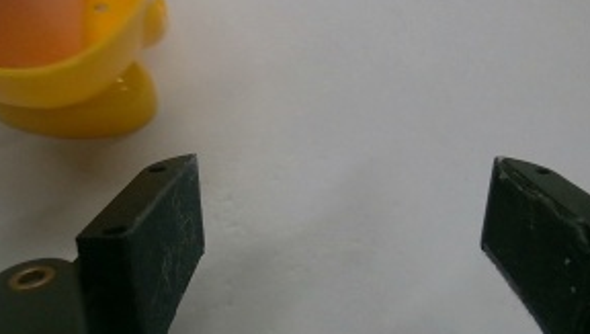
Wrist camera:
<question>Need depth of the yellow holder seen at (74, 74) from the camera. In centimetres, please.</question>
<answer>10.5 cm</answer>
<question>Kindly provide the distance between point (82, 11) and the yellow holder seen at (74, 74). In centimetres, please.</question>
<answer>4.8 cm</answer>
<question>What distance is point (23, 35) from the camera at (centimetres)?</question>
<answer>12.6 cm</answer>
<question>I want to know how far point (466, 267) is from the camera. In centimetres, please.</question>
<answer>14.3 cm</answer>
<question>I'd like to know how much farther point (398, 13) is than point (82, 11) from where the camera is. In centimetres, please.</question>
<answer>6.9 cm</answer>
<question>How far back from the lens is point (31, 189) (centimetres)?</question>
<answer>13.0 cm</answer>
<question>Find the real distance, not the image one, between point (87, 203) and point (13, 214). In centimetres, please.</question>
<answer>1.9 cm</answer>
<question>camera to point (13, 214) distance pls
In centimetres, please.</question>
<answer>12.6 cm</answer>
